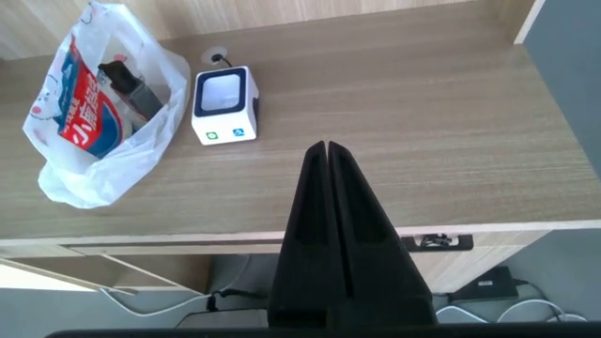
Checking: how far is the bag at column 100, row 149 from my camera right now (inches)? ~19.0 inches
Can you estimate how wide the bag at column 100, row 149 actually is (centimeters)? ~22.1 centimeters
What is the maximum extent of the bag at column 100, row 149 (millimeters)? ~320 millimeters
